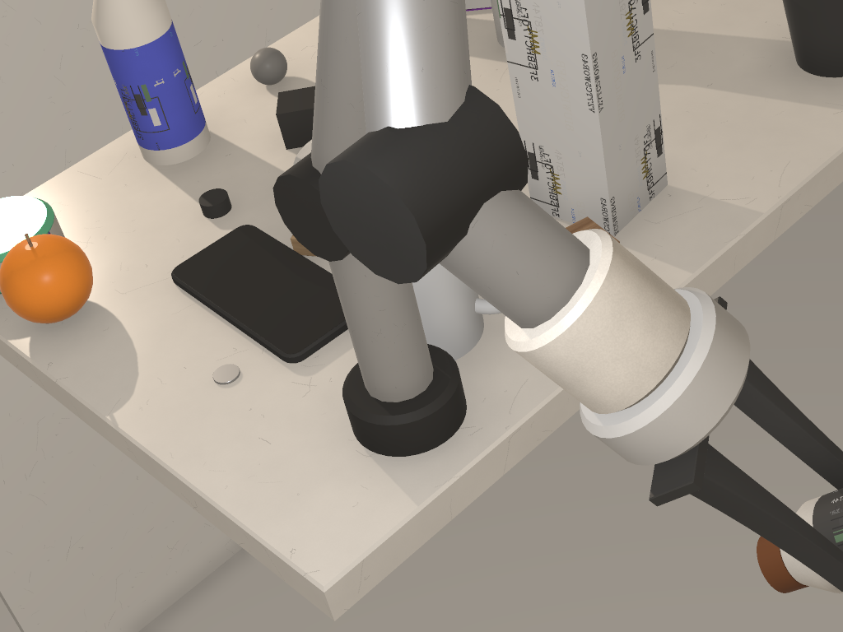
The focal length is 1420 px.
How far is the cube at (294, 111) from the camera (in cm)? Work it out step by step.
Actual size ≈ 4.8 cm
Endpoints: (292, 148), (296, 89)
Apparent size = √((296 - 292)² + (148 - 89)²) = 59 px
Distance from the camera = focal length · actual size / apparent size = 1420 · 4.8 / 59 = 115.5 cm
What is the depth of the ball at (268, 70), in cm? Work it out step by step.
Actual size ≈ 3.1 cm
Endpoints: (268, 47), (268, 84)
Apparent size = 84 - 47 = 37 px
Distance from the camera = focal length · actual size / apparent size = 1420 · 3.1 / 37 = 119.0 cm
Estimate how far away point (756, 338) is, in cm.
217.1
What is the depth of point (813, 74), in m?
1.088
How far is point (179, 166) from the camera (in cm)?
115.9
